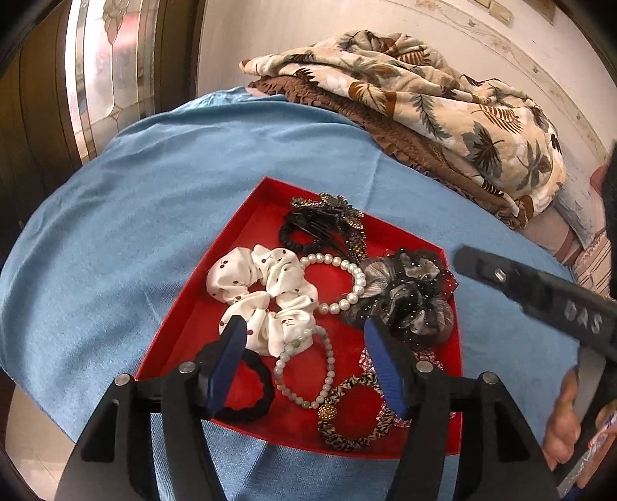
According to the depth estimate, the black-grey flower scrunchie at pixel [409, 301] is 16.5 centimetres from the camera.
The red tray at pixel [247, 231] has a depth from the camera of 23.5 centimetres.
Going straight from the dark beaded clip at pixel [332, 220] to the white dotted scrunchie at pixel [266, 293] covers 9.7 centimetres.
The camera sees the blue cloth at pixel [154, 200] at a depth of 23.9 centimetres.
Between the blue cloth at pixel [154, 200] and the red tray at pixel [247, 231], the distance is 13.1 centimetres.
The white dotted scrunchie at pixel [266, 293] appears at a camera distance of 17.1 centimetres.
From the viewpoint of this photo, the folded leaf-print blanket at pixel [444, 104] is 40.8 centimetres away.
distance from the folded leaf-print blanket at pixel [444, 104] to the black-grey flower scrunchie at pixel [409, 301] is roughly 53.3 centimetres
